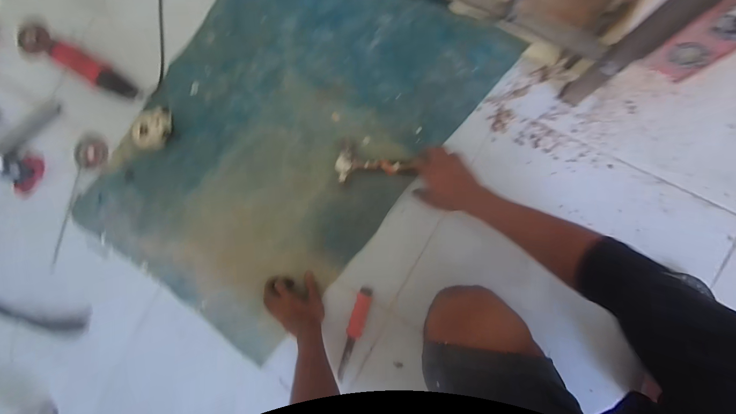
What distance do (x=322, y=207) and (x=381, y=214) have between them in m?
0.13

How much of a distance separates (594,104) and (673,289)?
18.85 inches

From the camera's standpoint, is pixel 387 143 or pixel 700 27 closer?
pixel 700 27

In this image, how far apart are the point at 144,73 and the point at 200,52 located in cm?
15.0

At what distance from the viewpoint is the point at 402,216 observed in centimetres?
68.2

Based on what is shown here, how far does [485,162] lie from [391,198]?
216 mm

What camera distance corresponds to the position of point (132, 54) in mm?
813

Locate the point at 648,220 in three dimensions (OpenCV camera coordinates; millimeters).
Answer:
(550, 26, 636)

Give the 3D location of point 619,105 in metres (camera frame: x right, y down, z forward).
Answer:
(0.507, -0.205, 0.651)

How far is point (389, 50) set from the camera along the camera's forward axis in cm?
70.9

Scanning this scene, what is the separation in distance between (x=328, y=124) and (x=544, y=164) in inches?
18.48

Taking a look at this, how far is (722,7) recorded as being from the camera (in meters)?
0.35

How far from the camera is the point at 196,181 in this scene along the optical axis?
757mm

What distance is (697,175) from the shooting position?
626 mm

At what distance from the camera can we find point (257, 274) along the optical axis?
727mm

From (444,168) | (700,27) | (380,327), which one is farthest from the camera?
(380,327)

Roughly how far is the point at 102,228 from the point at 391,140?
717mm

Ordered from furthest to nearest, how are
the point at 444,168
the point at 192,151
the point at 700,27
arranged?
1. the point at 192,151
2. the point at 444,168
3. the point at 700,27

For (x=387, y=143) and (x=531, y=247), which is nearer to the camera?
(x=531, y=247)

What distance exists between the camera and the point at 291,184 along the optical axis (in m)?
0.73

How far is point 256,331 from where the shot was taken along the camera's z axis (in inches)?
28.12

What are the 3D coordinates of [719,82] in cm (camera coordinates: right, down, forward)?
(66.1, -23.5, 60.9)

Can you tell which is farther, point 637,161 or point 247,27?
point 247,27
